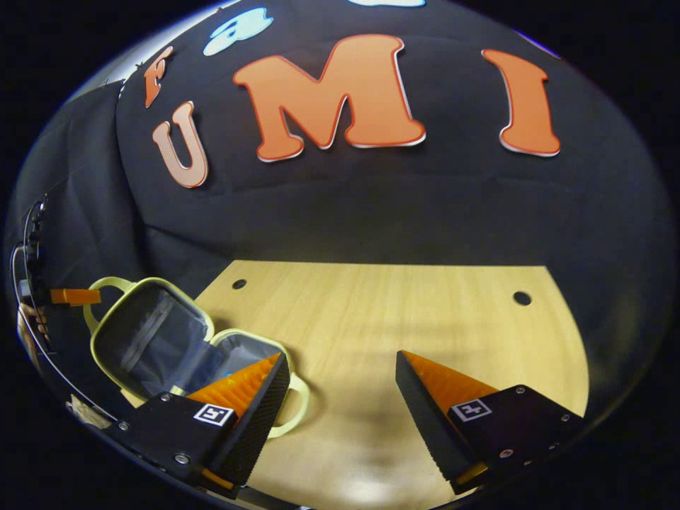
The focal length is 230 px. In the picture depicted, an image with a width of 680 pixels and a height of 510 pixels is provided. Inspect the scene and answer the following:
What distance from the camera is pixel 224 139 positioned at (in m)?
0.412

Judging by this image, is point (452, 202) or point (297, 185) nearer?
point (452, 202)

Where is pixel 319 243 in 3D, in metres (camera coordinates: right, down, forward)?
(-0.054, -0.035, 0.587)

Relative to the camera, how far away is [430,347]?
38.7 cm

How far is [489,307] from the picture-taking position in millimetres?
428

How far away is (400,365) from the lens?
0.131 m

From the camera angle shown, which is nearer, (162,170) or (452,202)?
(452,202)

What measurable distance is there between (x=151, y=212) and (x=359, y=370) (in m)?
0.963

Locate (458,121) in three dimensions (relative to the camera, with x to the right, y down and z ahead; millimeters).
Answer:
(206, -264, 288)

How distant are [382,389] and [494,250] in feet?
1.405

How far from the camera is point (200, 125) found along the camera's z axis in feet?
1.268

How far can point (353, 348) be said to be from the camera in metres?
0.427

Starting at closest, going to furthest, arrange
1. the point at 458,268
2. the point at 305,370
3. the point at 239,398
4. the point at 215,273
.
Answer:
the point at 239,398, the point at 305,370, the point at 458,268, the point at 215,273

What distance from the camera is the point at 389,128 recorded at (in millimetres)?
336

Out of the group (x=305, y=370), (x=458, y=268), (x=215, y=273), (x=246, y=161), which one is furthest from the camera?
(x=215, y=273)

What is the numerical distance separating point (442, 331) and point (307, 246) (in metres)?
0.411

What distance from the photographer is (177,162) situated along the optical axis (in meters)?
0.471

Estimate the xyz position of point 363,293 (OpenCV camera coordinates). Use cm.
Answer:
(6.0, 11.0, 56.0)

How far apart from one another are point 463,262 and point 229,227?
0.656 metres

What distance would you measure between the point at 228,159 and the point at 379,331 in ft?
1.843

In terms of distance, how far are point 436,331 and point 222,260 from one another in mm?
734

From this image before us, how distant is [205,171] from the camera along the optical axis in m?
0.484

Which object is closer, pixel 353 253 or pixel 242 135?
pixel 242 135
